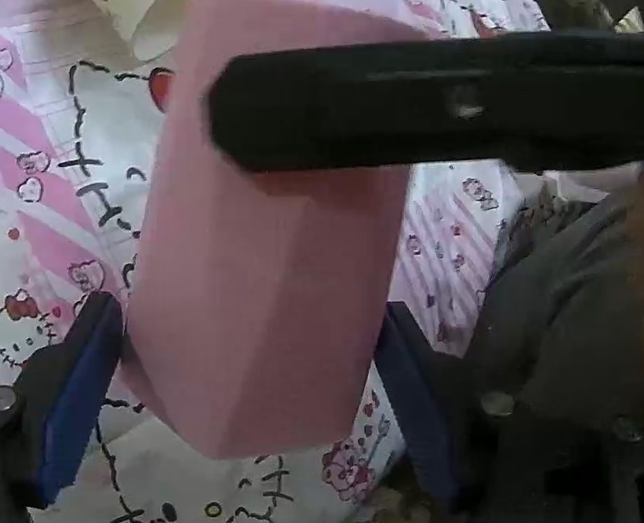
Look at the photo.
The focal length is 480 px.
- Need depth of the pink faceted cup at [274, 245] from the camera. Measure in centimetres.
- ~9.1 cm
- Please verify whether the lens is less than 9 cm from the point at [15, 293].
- nope
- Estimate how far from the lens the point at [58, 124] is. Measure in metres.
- ~0.183 m
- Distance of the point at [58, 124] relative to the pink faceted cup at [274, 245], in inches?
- ~5.9 in
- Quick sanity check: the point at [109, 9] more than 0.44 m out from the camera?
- nope
